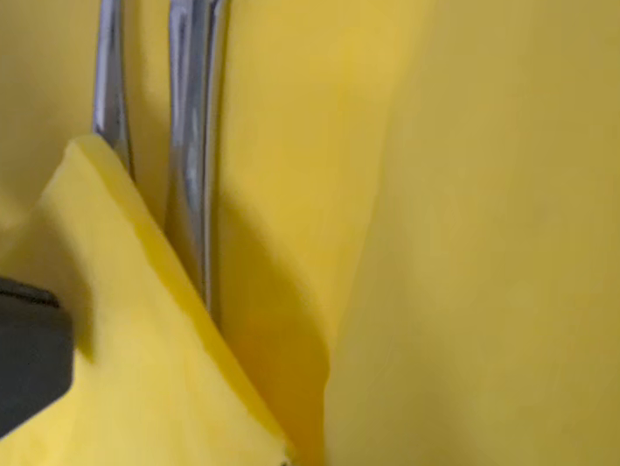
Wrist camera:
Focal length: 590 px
Q: the depth at the surface at (191, 368) (cm)? Round it.
A: 11 cm
Q: So how far away from us is the surface at (442, 375) in this picture (cm)? Round it.
A: 10 cm
Q: Measure the surface at (417, 431) to the surface at (24, 219), straight line. Report lengths in cm. Round it.
A: 9 cm
Q: Need depth of the surface at (24, 219) from the camera. Report lengths in cm. Round it.
A: 13 cm
Q: Please compute the straight-line distance between the surface at (27, 337) and the surface at (442, 375). Report lengths in cm. Round it.
A: 7 cm
Q: Camera-to-surface at (27, 337) range (cm)? Round it.
A: 11 cm
